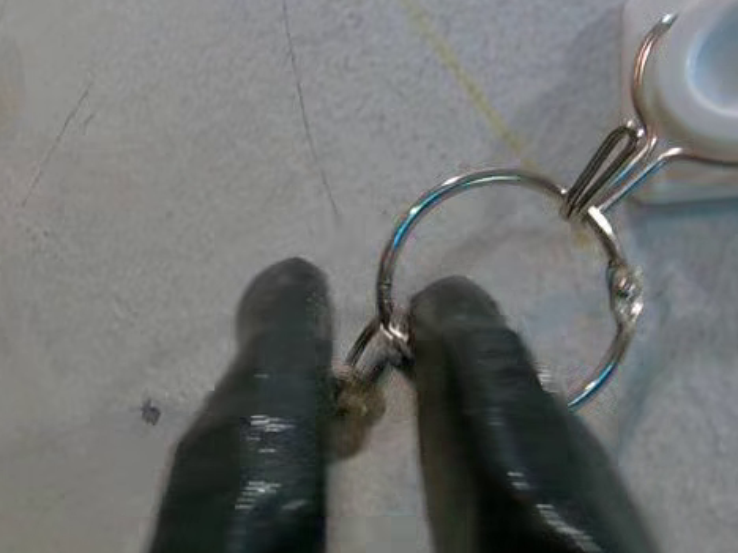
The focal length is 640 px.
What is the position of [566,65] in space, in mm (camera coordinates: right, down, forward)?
(40, -43, 133)

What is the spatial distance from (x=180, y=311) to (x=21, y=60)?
0.534 feet

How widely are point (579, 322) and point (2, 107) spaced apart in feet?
0.866

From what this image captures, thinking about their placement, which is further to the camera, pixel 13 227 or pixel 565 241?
pixel 13 227

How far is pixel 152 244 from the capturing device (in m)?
0.199

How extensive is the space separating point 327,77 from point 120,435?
12.8 centimetres

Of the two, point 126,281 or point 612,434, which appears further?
point 126,281

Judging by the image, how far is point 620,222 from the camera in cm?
12.3

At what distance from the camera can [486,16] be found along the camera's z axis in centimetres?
14.6

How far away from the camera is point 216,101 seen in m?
0.190

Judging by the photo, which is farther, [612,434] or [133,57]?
[133,57]

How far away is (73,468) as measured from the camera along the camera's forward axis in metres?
0.209

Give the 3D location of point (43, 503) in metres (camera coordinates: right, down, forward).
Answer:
(-0.116, 0.081, 0.216)

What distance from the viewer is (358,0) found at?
16.6cm

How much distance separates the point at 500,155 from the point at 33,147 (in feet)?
0.661

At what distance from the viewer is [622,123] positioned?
4.93 inches

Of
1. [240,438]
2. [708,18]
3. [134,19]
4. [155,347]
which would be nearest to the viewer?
[240,438]

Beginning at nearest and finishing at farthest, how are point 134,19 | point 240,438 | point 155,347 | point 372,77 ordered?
point 240,438
point 372,77
point 155,347
point 134,19

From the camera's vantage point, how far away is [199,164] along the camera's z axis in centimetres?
19.1

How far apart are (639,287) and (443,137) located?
0.177 ft

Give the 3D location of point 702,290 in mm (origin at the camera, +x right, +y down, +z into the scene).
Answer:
(58, 3, 116)

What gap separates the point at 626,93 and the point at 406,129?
0.049 meters

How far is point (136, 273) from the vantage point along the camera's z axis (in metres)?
0.202
